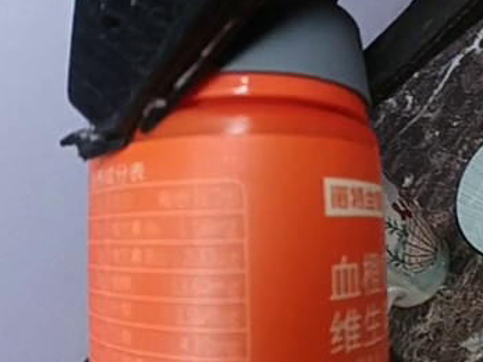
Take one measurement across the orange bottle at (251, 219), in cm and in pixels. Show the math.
Real size ≈ 4.7 cm
Edge pixels: (89, 219), (382, 219)
Apparent size = 382 − 89 = 293 px
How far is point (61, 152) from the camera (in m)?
0.535
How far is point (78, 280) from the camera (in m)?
0.574
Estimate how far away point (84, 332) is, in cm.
59.0
